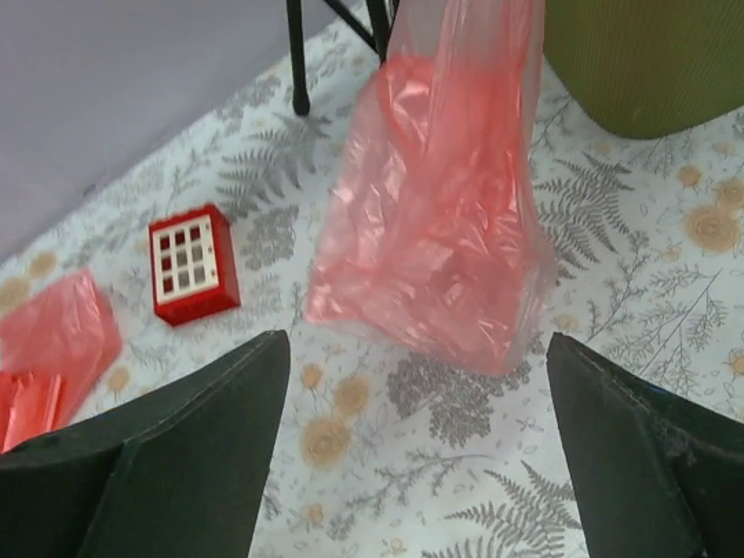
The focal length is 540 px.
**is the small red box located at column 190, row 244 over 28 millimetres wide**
Yes.

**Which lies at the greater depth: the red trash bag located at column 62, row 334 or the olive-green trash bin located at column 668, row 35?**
red trash bag

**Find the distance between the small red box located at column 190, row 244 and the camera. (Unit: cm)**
47.8

